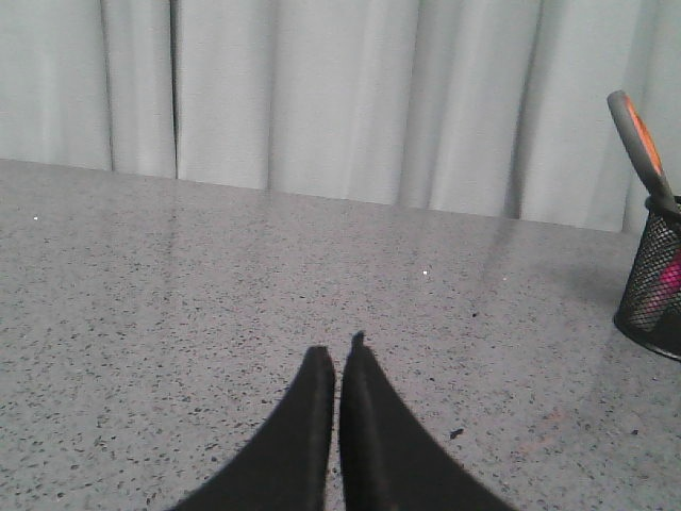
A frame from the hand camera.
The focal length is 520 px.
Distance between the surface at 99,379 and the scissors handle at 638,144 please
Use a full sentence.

A string stretched from the surface at 99,379 to the scissors handle at 638,144 would measure 358 millimeters.

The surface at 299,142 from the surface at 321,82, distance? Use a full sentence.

The surface at 321,82 lies at a distance from the surface at 299,142 of about 74 millimeters.

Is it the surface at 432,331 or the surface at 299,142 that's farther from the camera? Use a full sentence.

Comparing the surface at 432,331 with the surface at 299,142, the object at greater depth is the surface at 299,142.

